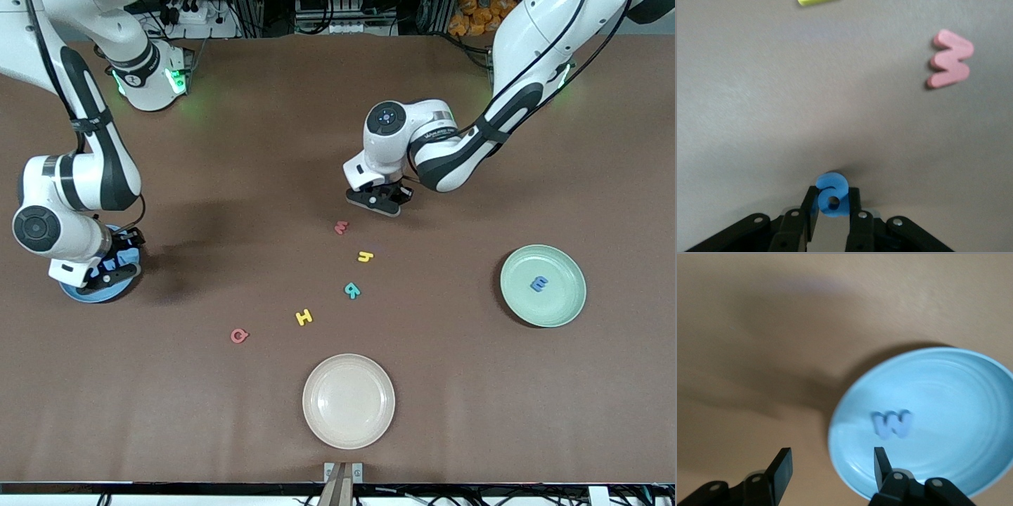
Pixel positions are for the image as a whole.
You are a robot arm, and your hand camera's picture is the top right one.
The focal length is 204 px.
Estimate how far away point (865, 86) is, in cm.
14.4
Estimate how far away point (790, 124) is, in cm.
15.2
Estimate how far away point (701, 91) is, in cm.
15.1
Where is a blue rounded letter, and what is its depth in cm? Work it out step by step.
Position in the image: (832, 194)
Opposite edges: (830, 172), (835, 217)
Span in pixels = sqrt((835 - 830)^2 + (217 - 172)^2) = 45 px
Actual span: about 3.2 cm
Distance = focal length * actual span / span in pixels = 204 * 3.2 / 45 = 14.5 cm
